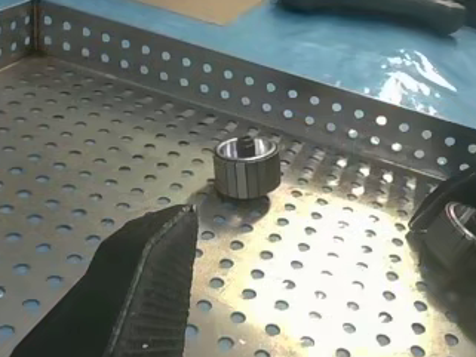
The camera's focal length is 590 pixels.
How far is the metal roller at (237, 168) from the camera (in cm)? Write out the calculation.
Actual span ~ 3.3 cm
Edge pixels: (214, 170), (279, 165)
Span in the image = sqrt((279 - 214)**2 + (170 - 165)**2) = 65 px
Distance from the camera = focal length * actual span / span in the image = 590 * 3.3 / 65 = 30.0 cm
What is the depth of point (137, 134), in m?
0.341
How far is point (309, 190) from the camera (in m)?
0.327
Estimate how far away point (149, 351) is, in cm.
7.5
